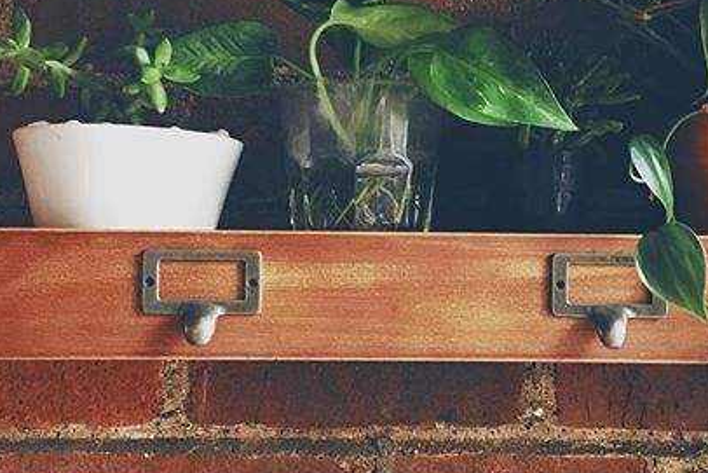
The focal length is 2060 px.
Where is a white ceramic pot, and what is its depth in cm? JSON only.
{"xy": [124, 175], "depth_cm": 101.1}
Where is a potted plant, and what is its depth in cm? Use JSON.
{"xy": [389, 93], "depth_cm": 105.1}
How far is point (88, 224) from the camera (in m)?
1.01
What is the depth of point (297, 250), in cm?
100.2
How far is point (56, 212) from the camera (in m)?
1.02
